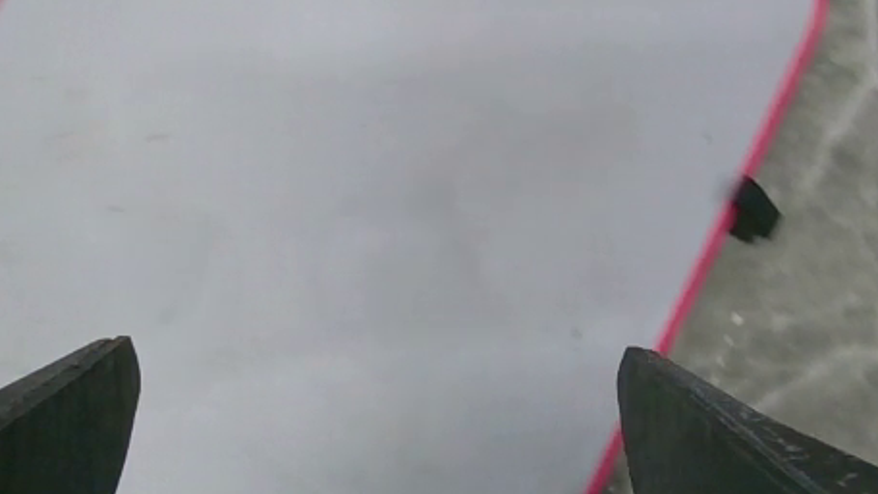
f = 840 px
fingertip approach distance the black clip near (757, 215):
6.4 inches
